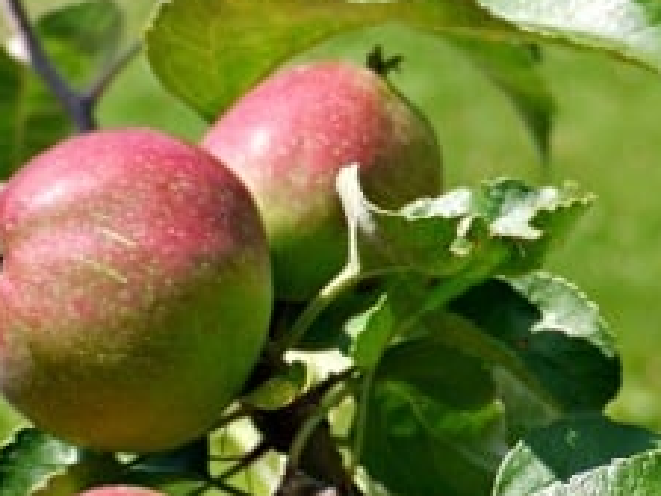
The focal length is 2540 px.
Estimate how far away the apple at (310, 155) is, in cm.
57.7
